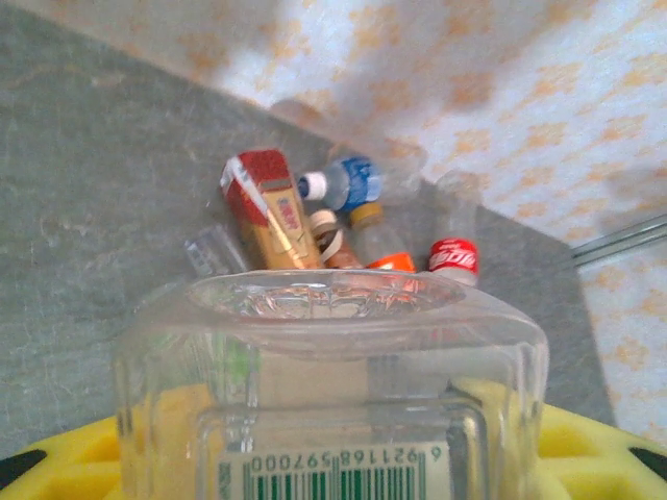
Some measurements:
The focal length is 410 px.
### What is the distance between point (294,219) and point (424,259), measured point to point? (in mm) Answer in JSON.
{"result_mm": 244}

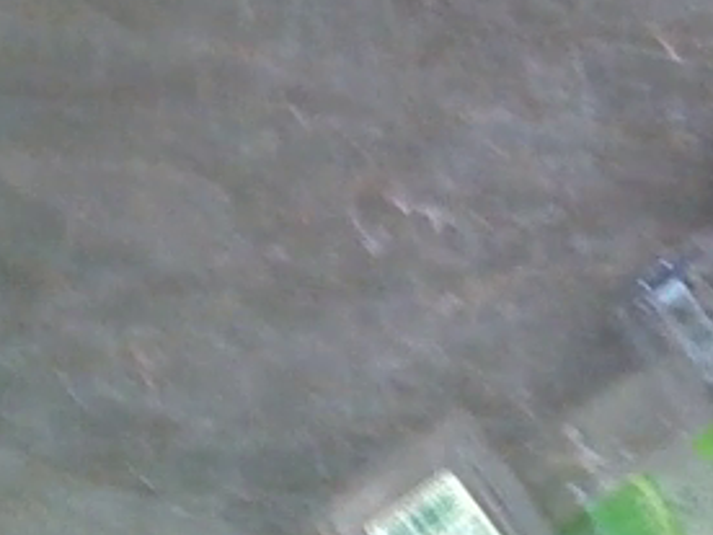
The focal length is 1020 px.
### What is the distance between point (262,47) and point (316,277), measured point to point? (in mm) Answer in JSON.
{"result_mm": 95}

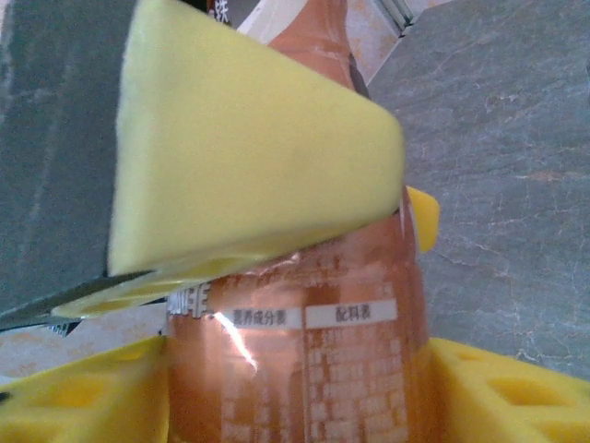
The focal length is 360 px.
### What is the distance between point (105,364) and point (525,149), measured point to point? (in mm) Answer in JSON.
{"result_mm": 397}

